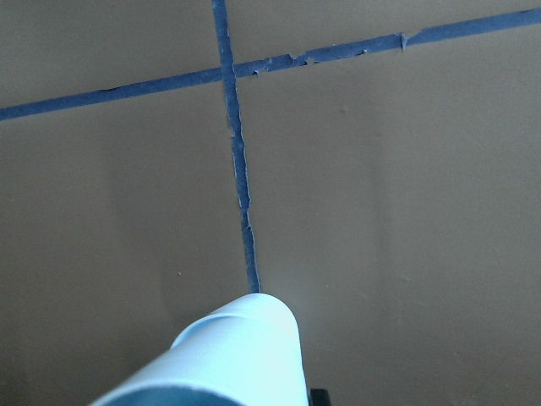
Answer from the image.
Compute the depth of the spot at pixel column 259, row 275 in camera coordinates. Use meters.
0.296 meters.
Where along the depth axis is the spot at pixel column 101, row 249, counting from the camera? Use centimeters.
31.7 centimeters.
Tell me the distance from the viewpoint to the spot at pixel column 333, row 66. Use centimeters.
28.1 centimeters.
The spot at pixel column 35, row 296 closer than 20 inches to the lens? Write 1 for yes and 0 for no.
1
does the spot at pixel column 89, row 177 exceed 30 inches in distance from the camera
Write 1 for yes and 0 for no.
0
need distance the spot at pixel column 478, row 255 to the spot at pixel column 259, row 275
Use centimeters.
15.6 centimeters.
